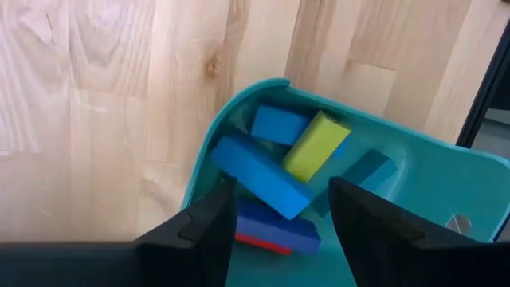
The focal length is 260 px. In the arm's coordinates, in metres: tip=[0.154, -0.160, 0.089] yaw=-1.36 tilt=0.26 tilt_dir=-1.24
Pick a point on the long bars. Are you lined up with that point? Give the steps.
Long bars: at (259, 175)
Where the gripper would land: (244, 142)
Error right in the picture ≈ 0.008 m
Error up in the picture ≈ -0.021 m
Picture right, in the arm's axes = (cos(yaw), sin(yaw)) = (cos(-1.36), sin(-1.36)) = (0.209, -0.978)
Picture up, in the arm's axes = (-sin(yaw), cos(yaw)) = (0.978, 0.209)
Move = error right · picture right + error up · picture up = 0.008 · (0.209, -0.978) + (-0.021) · (0.978, 0.209) = (-0.019, -0.012) m
Goal = tip + move = (0.154, -0.160) + (-0.019, -0.012) = (0.135, -0.172) m
Distance to move = √((-0.019)² + (-0.012)²) = 0.022 m
Lined up (within 0.02 m)? 0.022 ≥ 0.02, so no
